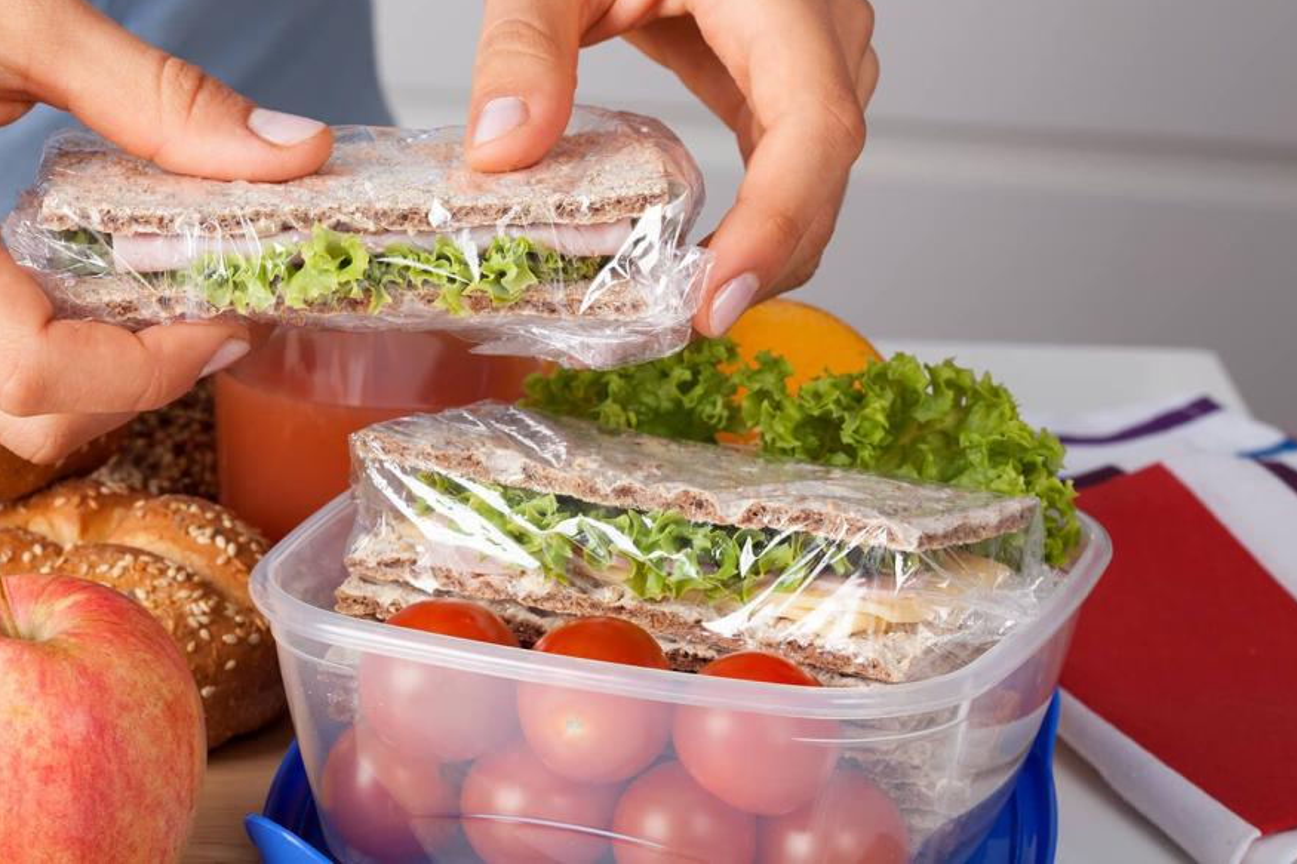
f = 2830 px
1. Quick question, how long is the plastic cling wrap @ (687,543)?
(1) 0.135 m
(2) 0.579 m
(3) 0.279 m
(1)
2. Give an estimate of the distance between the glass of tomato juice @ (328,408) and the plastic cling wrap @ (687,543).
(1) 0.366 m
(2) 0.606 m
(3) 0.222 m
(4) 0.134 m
(4)
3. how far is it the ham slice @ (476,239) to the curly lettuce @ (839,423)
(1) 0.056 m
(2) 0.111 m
(2)
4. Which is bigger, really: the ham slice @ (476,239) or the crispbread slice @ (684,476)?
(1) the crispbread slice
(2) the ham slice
(1)
